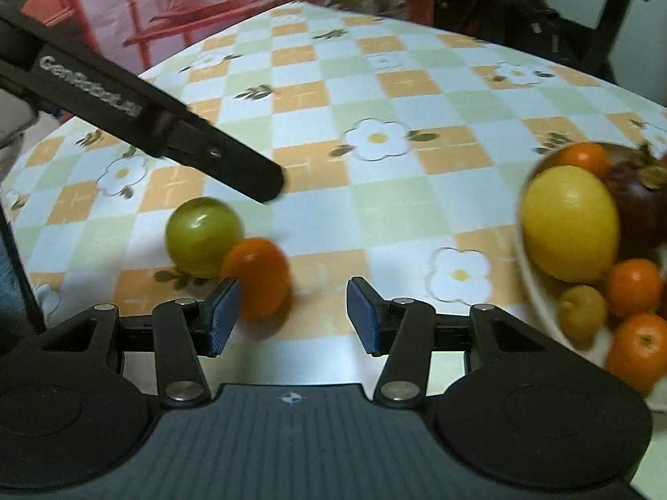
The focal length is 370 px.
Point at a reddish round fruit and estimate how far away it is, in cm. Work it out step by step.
Pixel: (257, 262)
Endpoints: (240, 241), (275, 311)
Size in pixels = sqrt((275 - 240)**2 + (311 - 241)**2) = 78 px
True size ~ 3.8 cm
Depth = focal length * true size / size in pixels = 370 * 3.8 / 78 = 18.0 cm
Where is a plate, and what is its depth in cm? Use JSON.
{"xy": [541, 282], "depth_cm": 15.1}
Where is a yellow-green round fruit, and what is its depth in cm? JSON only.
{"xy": [569, 210], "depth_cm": 13.6}
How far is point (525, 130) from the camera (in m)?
0.253
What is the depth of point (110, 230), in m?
0.256
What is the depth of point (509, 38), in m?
0.904
